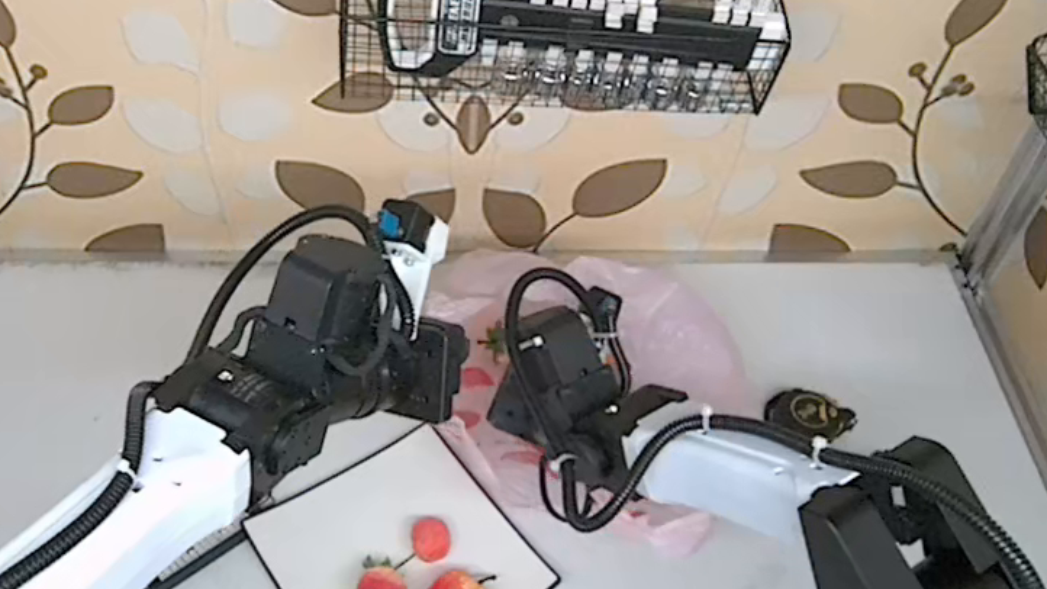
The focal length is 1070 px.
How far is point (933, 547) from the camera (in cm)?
60.3
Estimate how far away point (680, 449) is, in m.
0.695
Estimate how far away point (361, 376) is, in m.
0.682
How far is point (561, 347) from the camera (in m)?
0.798
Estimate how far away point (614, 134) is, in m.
1.135
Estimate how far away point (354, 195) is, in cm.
121.0
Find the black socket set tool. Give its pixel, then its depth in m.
(438, 5), 0.856 m
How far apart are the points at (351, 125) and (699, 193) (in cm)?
39.9
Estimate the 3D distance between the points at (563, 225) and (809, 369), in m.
0.315
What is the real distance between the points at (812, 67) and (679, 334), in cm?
34.7
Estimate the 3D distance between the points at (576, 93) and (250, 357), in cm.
42.7
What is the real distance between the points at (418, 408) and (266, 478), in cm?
16.3
